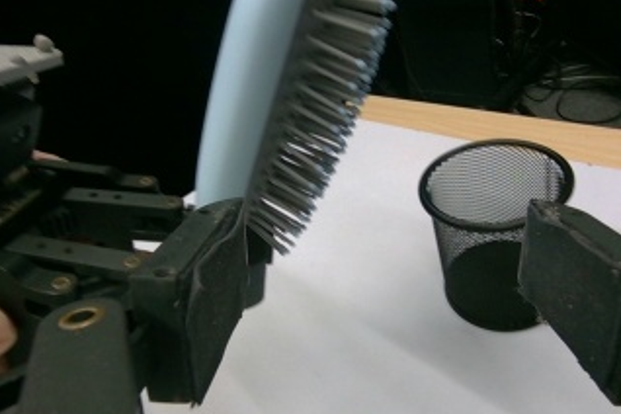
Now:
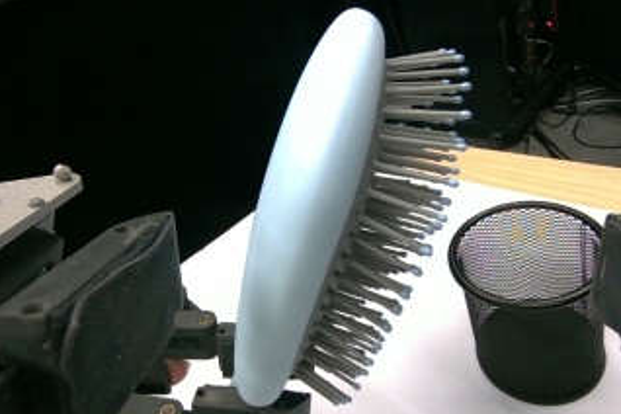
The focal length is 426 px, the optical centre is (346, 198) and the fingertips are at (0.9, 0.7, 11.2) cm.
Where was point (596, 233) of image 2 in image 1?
[561, 168]
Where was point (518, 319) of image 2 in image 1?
[480, 244]
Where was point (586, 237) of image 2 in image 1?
[551, 171]
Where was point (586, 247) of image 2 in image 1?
[551, 178]
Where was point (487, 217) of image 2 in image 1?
[458, 154]
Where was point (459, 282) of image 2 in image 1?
[429, 210]
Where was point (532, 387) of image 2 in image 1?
[488, 313]
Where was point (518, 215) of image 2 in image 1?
[489, 153]
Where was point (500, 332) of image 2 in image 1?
[463, 259]
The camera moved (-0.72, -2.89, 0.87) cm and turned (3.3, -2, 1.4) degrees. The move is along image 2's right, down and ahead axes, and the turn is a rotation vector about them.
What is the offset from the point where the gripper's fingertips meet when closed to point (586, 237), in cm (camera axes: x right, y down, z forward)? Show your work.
Match in image 1: (551, 171)
Lens distortion: small
Without the rotation = (551, 171) rotated by (-3.3, 2, -1.4) degrees = (569, 190)
Parallax in y = 190 - 237 = -47 px
Pixels from centre = 190 - 198 = -8 px
Depth = (focal length * move down - pixels from centre * move ahead) / parallax = (426 * (-2.89) - (-8) * 0.87) / (-47) = (-1231.14 - (-6.96)) / (-47) = -1224.18 / (-47) = 26.0 cm
Right of the camera: about 14.8 cm
Down from the camera: about 2.4 cm
Offset = (right, down, depth) - fingertips = (14.8, 2.4, 26.0) - (0.9, 0.7, 11.2) = (13.9, 1.7, 14.8) cm
Is that point where the fingertips would close? no
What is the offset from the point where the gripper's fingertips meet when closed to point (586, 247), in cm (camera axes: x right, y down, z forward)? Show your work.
Match in image 1: (551, 178)
Lens distortion: small
Without the rotation = (551, 178) rotated by (-3.3, 2, -1.4) degrees = (569, 197)
Parallax in y = 197 - 247 = -50 px
Pixels from centre = 197 - 198 = -1 px
Depth = (focal length * move down - pixels from centre * move ahead) / parallax = (426 * (-2.89) - (-1) * 0.87) / (-50) = (-1231.14 - (-0.87)) / (-50) = -1230.27 / (-50) = 24.6 cm
Right of the camera = (x - centre x) * depth / focal length = (586 - 346) * 24.6 / 426 = 13.9 cm
Down from the camera = (y - centre y) * depth / focal length = (247 - 198) * 24.6 / 426 = 2.8 cm
Offset = (right, down, depth) - fingertips = (13.9, 2.8, 24.6) - (0.9, 0.7, 11.2) = (13.0, 2.1, 13.4) cm
Is that point where the fingertips would close? no
